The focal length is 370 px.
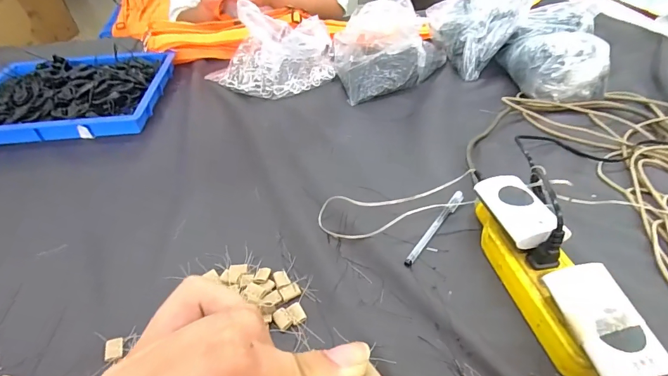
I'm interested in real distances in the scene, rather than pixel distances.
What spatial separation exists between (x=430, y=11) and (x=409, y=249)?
0.59m

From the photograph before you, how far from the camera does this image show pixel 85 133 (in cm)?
63.0

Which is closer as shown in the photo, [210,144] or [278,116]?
[210,144]

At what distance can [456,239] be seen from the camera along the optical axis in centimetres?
43.3

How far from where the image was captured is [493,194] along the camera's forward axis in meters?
0.40

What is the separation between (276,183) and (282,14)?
0.47 metres

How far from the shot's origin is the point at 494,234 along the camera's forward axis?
15.64 inches

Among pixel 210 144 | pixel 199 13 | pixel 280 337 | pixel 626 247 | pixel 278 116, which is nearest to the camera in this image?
pixel 280 337

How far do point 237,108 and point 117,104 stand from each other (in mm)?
216

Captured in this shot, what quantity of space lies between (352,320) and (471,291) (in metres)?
0.12

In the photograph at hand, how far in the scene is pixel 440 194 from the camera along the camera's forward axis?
1.597 feet

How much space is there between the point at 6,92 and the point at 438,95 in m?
0.81

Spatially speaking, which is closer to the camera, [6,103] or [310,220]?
[310,220]

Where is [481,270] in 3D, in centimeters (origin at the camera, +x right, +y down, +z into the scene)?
(15.7, 8.8, 39.8)

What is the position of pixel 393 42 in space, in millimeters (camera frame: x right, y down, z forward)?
(111, -272, 715)

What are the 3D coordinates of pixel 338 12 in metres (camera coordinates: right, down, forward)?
(0.013, -0.478, 1.042)

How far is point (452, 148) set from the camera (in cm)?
55.5

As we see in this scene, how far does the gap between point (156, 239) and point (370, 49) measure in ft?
1.75

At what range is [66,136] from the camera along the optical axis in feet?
2.07

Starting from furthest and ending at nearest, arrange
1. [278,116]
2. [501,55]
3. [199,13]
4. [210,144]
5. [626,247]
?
1. [199,13]
2. [501,55]
3. [278,116]
4. [210,144]
5. [626,247]

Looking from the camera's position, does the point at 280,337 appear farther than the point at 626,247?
No

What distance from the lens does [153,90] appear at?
688mm

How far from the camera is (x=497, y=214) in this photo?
38.5 cm
